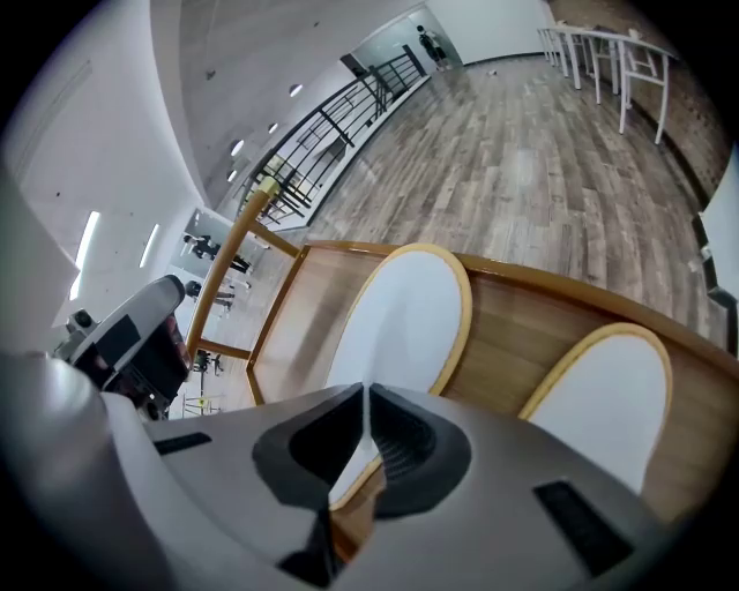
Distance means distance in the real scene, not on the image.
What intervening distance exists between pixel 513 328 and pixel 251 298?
3642 millimetres

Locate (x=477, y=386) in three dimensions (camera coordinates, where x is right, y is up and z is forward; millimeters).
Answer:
(74, -59, 101)

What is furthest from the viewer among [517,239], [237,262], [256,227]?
[237,262]

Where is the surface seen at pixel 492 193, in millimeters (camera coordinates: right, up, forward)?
(733, 634, 809)

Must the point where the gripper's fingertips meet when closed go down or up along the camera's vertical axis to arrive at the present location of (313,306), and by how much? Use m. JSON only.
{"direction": "up", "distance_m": 0.044}

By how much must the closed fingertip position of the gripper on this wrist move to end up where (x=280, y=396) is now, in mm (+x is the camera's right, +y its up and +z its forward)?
(-120, -85, 111)

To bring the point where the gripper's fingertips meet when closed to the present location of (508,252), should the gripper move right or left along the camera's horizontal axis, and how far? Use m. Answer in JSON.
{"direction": "right", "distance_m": 0.663}

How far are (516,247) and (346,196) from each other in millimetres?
1860

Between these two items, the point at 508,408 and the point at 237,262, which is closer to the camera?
the point at 508,408

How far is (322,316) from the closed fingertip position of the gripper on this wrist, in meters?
0.133

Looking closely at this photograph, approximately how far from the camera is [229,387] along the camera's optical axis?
2.301 metres

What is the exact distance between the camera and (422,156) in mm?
1342

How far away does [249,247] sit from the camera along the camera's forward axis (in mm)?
4553

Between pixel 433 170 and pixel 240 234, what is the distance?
5.000 feet

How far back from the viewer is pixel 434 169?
1.176 m

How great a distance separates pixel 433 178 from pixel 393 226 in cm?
52.4

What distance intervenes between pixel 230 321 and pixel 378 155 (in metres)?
4.641

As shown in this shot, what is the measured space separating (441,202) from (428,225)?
204 millimetres

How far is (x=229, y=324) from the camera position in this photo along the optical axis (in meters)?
3.639

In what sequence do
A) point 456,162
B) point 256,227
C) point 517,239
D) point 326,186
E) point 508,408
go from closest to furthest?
point 508,408
point 256,227
point 517,239
point 456,162
point 326,186

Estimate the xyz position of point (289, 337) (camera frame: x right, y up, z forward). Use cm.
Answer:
(-12.4, -5.8, 25.7)

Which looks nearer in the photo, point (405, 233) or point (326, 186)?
point (405, 233)

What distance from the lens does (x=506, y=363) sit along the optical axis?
9.5 cm

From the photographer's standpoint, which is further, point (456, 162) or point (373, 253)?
point (456, 162)

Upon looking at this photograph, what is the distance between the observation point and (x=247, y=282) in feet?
11.744

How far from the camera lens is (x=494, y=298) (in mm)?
113

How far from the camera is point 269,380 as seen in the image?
9.79 inches
